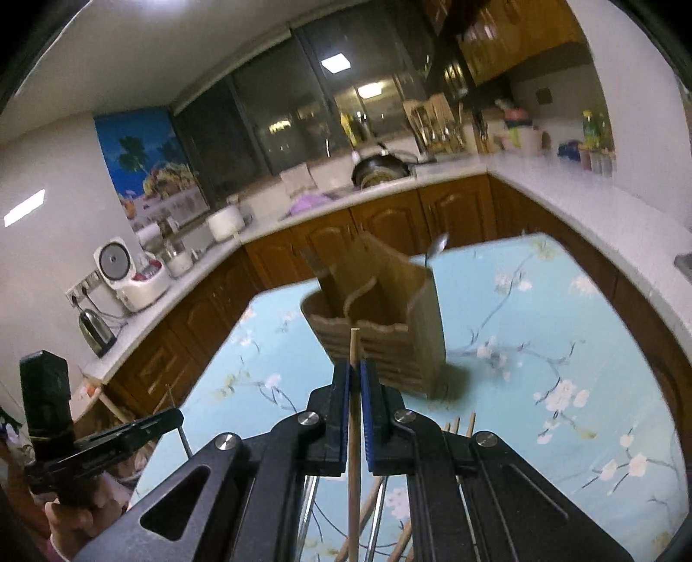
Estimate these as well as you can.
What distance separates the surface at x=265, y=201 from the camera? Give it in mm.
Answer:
1904
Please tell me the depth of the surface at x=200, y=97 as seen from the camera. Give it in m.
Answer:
1.568
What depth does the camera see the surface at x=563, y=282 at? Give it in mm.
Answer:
346
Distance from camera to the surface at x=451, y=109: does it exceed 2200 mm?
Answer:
No
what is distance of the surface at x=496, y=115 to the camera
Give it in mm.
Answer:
1240
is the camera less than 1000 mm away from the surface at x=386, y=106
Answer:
No
